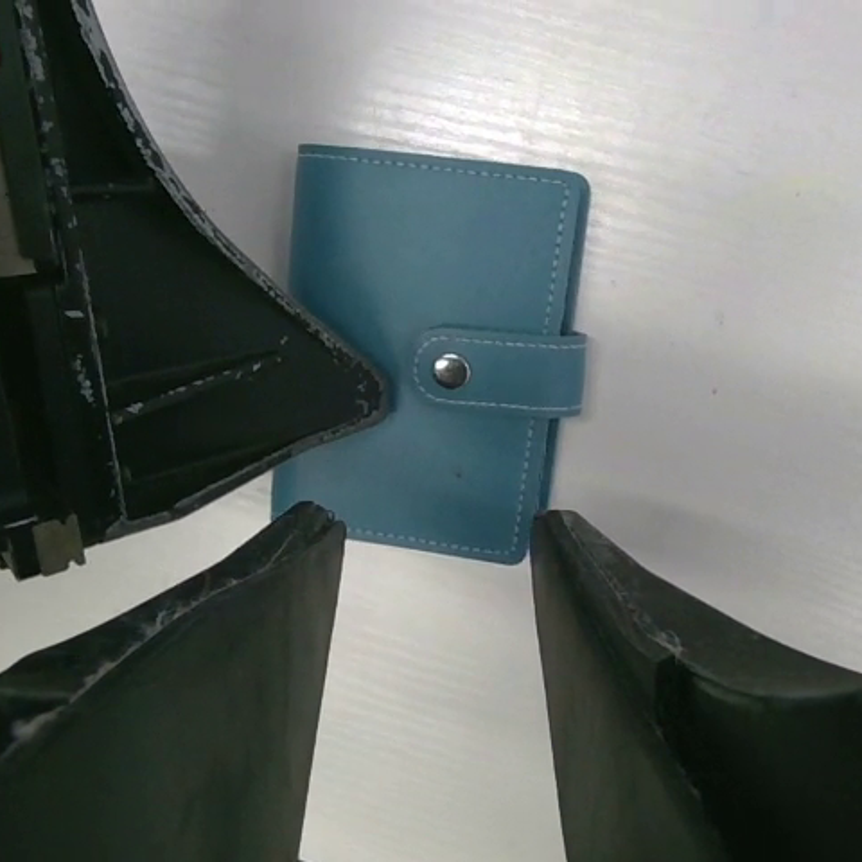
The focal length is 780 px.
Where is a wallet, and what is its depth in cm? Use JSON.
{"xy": [437, 241], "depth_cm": 20.0}
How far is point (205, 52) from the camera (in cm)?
21.4
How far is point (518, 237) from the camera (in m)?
0.198
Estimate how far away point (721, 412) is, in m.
0.215
